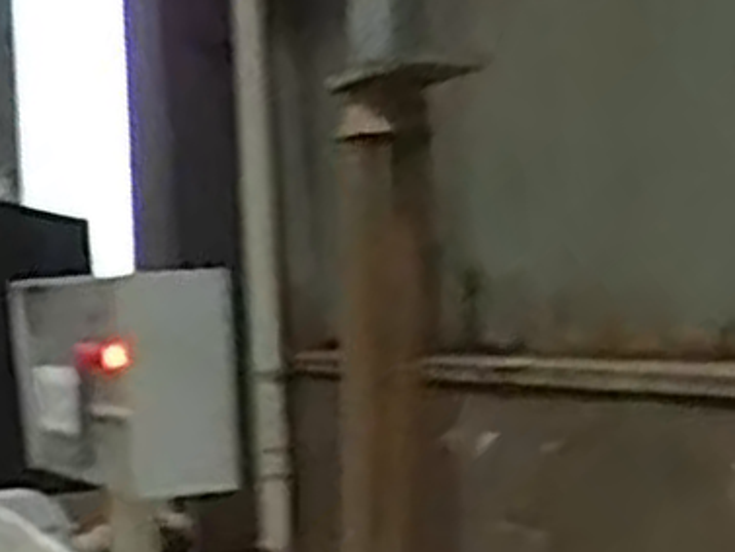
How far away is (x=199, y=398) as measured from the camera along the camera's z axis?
5.461 feet

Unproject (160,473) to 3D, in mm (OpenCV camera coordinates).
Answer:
(-234, 224, 1676)

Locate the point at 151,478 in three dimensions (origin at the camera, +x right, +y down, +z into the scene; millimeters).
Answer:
(-247, 232, 1690)

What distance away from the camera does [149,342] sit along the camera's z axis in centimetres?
164.2

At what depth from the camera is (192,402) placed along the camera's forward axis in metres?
1.660

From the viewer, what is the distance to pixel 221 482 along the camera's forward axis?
5.508 ft

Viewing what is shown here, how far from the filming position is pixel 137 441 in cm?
168.9

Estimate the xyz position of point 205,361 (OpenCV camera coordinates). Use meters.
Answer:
(-0.181, 0.096, 1.659)

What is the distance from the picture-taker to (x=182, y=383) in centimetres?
166.4

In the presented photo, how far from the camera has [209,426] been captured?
1.682m

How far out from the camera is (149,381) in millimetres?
1667

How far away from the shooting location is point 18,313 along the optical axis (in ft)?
6.593
